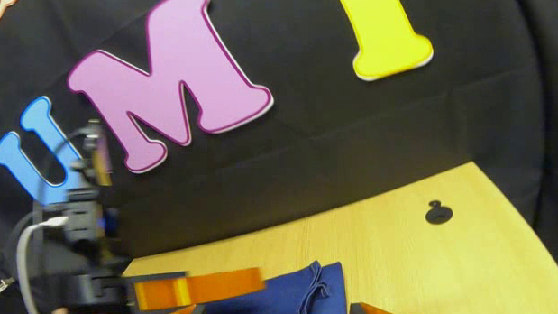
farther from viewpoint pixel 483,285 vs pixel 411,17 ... Pixel 411,17
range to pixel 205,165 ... 0.58 m
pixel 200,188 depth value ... 0.61 m
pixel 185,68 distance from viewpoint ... 0.48 m
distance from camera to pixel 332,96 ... 0.50 m
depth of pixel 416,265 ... 0.41 m
